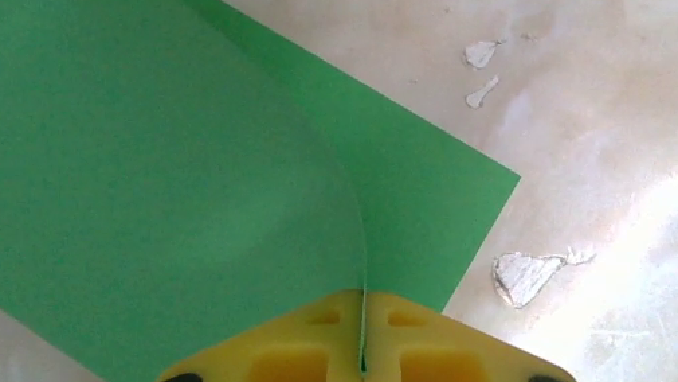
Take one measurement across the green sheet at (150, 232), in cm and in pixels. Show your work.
Physical size ≈ 10.0 cm
Endpoints: (77, 358), (268, 32)
Size in the image = √((268 − 77)² + (358 − 32)²) = 378 px
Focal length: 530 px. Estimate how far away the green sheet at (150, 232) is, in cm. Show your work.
Depth = focal length × physical size ÷ size in the image = 530 × 10.0 ÷ 378 = 14.0 cm
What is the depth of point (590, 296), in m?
0.131
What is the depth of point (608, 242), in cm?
13.2
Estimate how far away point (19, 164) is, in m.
0.141
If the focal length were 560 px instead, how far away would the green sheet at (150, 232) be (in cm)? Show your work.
Depth = focal length × physical size ÷ size in the image = 560 × 10.0 ÷ 378 = 14.8 cm
